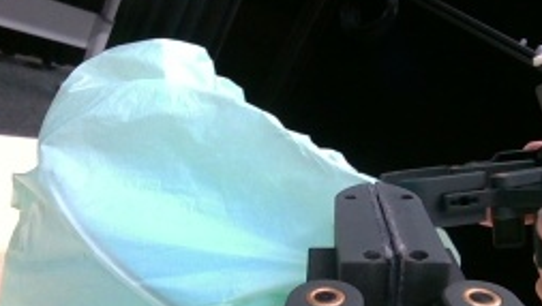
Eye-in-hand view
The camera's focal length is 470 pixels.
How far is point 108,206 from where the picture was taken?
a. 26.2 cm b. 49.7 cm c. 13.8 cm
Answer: c
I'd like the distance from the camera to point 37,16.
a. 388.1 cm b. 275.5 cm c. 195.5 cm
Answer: c
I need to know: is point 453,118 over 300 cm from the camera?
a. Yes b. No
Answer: b
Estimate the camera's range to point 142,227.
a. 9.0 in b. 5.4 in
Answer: b
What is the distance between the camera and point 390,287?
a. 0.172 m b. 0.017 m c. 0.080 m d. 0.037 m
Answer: c
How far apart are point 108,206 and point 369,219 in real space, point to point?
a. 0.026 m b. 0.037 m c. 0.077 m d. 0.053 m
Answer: c
